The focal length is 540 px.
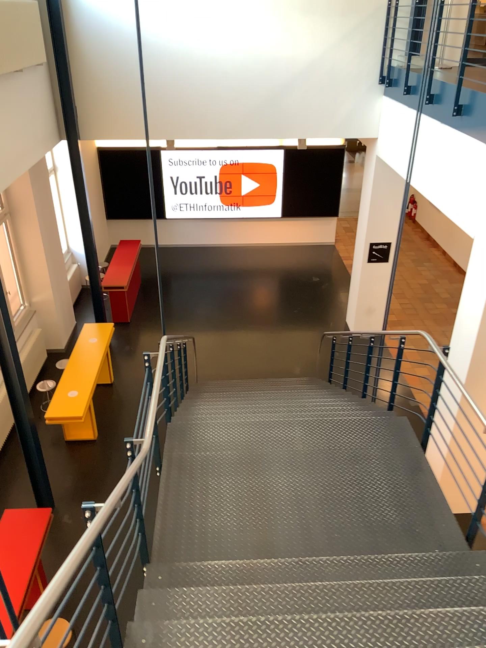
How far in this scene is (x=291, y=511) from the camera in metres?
3.88

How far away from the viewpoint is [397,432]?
4.64 meters

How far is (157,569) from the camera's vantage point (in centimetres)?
324

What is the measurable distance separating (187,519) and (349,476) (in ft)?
4.28

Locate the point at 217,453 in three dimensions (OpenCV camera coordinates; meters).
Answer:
(-0.20, 1.12, 4.43)

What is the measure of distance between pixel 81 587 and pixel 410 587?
1.92m

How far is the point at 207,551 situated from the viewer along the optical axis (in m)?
3.53

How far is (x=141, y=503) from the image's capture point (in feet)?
11.0

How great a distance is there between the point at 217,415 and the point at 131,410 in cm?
140

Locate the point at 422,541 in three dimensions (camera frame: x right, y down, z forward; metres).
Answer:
(1.21, 1.51, 3.61)

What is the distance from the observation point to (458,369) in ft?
12.0

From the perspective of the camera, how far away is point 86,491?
240cm

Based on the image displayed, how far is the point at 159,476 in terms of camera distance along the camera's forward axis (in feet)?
13.7

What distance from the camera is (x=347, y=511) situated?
153 inches

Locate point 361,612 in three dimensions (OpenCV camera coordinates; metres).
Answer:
(0.62, 1.52, 2.77)

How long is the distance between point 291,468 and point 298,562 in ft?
3.28
